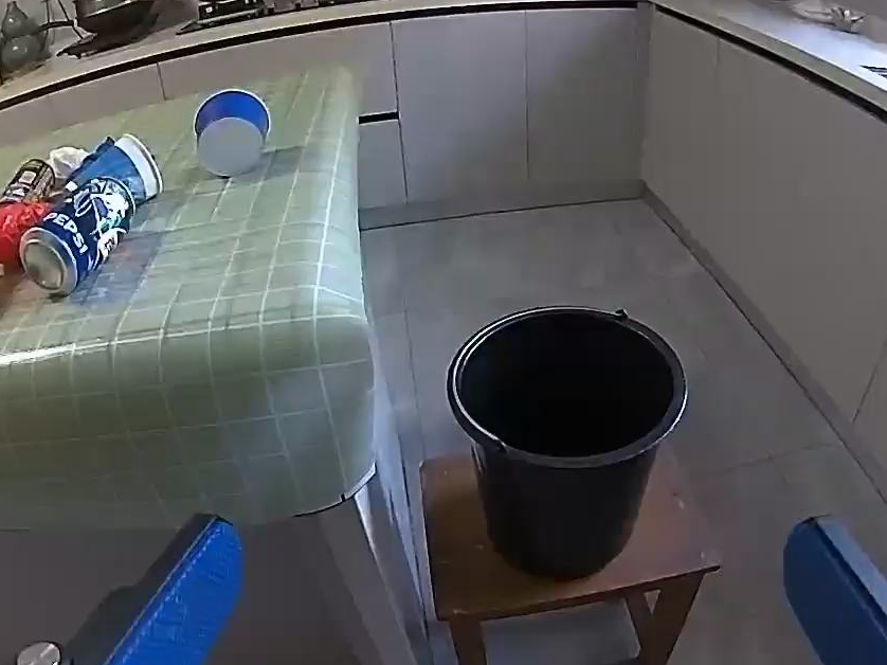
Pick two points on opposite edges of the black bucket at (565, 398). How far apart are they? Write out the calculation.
Physical span: about 28.5 cm
Edges: (543, 308), (616, 555)
Span in pixels = sqrt((616 - 543)^2 + (555 - 308)^2) = 258 px
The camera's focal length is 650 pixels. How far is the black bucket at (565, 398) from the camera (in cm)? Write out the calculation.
Distance = focal length * physical span / span in pixels = 650 * 28.5 / 258 = 71.8 cm
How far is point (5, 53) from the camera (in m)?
1.727
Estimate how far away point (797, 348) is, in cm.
150.5
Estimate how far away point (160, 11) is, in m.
1.962
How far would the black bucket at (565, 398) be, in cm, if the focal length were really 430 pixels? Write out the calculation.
Distance = focal length * physical span / span in pixels = 430 * 28.5 / 258 = 47.5 cm
